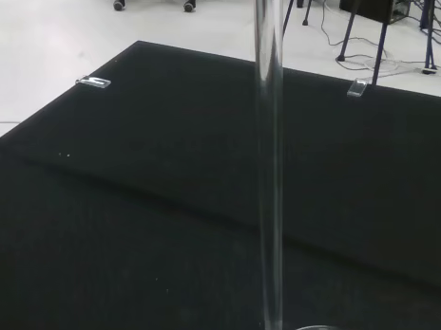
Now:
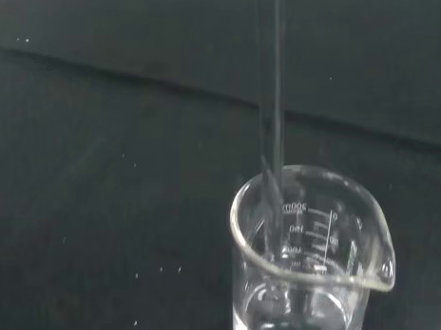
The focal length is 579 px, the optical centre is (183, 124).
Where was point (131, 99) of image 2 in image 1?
[163, 221]
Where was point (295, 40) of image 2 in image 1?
[312, 169]
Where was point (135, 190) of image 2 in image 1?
[167, 317]
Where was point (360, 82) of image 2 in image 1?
[373, 217]
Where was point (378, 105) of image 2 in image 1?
[389, 242]
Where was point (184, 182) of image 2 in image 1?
[212, 312]
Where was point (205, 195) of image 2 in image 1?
[232, 327]
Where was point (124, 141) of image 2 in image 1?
[157, 266]
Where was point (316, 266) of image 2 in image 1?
out of view
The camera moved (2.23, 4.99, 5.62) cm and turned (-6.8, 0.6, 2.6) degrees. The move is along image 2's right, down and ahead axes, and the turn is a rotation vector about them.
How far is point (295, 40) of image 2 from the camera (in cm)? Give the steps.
In image 1: (312, 169)
Lens distortion: small
With the camera's turn undone = (312, 169) rotated by (6.8, -0.6, -2.6) degrees = (306, 94)
Parallax in y = 94 - 40 = 54 px
Pixels from centre = 94 - 124 = -30 px
Depth = (focal length × move down - pixels from centre × move ahead) / parallax = (579 × 4.99 - (-30) × 5.62) / 54 = (2889.21 - (-168.6)) / 54 = 3057.81 / 54 = 56.6 cm
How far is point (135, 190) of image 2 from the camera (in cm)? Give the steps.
In image 1: (167, 317)
Lens distortion: small
With the camera's turn undone = (167, 317) rotated by (6.8, -0.6, -2.6) degrees = (168, 244)
Parallax in y = 244 - 190 = 54 px
Pixels from centre = 244 - 124 = 120 px
Depth = (focal length × move down - pixels from centre × move ahead) / parallax = (579 × 4.99 - 120 × 5.62) / 54 = (2889.21 - 674.4) / 54 = 2214.81 / 54 = 41.0 cm
